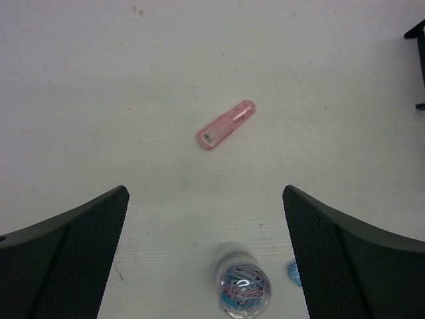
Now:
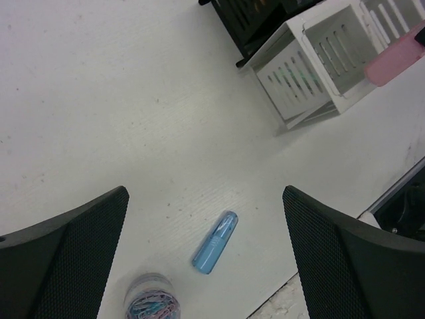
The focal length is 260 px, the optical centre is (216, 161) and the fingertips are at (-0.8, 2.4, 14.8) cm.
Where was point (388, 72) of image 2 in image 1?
out of view
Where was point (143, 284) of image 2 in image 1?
[242, 258]
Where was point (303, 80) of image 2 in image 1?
out of view
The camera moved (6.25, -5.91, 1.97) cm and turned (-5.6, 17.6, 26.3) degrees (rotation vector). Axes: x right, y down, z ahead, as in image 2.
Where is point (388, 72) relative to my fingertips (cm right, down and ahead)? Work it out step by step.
In image 1: out of view, so can't triangulate
Estimated depth ≈ 24.3 cm
Right of the camera ≈ 16.3 cm
Down from the camera ≈ -8.4 cm
From the fingertips = (right, down, depth) − fingertips = (16.3, -8.4, 24.3) − (-0.8, 2.4, 14.8) = (17.1, -10.8, 9.5) cm
Between the fingers? no
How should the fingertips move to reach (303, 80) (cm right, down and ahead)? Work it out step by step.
In image 1: out of view, so can't triangulate
Estimated depth ≈ 28.5 cm
Right of the camera = (x − centre x) × depth / focal length = (303 − 216) × 28.5 / 260 = 9.5 cm
Down from the camera = (y − centre y) × depth / focal length = (80 − 161) × 28.5 / 260 = -8.9 cm
From the fingertips = (right, down, depth) − fingertips = (9.5, -8.9, 28.5) − (-0.8, 2.4, 14.8) = (10.3, -11.3, 13.7) cm
Between the fingers? no
